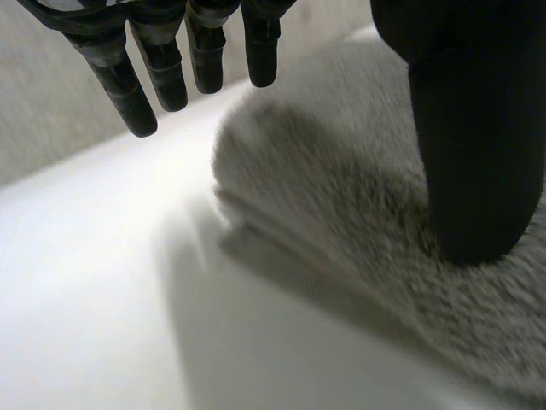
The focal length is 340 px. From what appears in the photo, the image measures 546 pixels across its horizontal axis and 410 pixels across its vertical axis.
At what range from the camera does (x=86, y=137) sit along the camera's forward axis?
0.594 meters

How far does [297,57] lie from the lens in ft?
2.261

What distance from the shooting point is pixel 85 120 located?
58.4 cm

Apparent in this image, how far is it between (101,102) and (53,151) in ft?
0.396

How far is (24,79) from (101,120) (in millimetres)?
121

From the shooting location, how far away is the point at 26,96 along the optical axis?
0.539 meters

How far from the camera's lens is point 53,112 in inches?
22.11

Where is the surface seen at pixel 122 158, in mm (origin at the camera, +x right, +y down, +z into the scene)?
(-234, -76, 515)

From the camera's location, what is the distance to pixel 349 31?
28.00 inches

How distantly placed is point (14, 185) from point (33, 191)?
81 millimetres

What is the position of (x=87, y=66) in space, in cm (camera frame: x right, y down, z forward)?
(-31.2, -23.7, 55.5)

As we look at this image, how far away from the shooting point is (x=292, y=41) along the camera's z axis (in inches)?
26.46

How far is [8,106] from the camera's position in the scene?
0.535 m

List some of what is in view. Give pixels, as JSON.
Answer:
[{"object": "towel", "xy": [341, 196]}]

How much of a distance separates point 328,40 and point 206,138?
1.277ft
